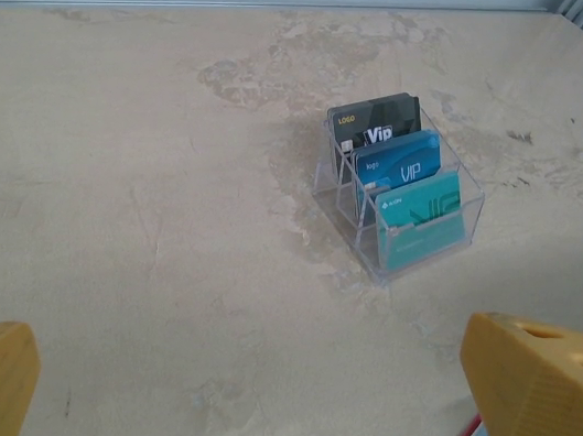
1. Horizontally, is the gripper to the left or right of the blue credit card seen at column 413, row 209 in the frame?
left
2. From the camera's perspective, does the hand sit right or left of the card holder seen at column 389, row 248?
left
